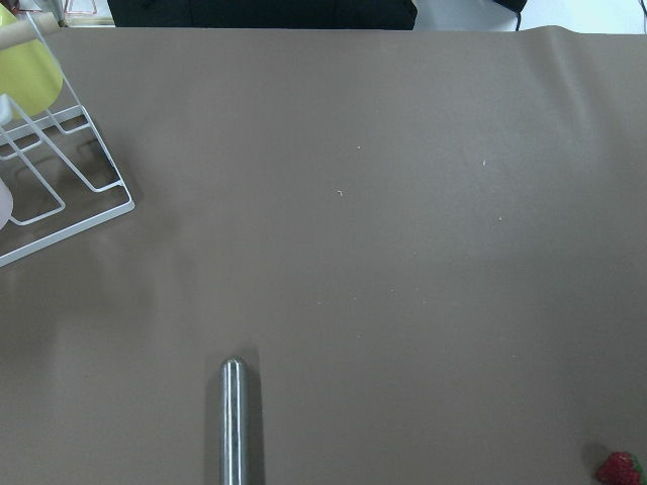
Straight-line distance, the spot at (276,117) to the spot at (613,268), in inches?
The spot at (613,268) lies at a distance from the spot at (276,117) of about 16.0in.
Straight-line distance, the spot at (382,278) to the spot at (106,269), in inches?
The spot at (106,269) lies at a distance from the spot at (382,278) of about 10.5in.
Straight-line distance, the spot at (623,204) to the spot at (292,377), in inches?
The spot at (292,377) lies at a distance from the spot at (623,204) of about 16.9in.
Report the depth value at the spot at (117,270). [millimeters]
The spot at (117,270) sits 443mm from the camera.
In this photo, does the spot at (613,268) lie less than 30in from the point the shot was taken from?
Yes
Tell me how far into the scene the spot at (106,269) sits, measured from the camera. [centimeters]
Along the camera's viewing axis, the spot at (106,269) is 44.2cm out.
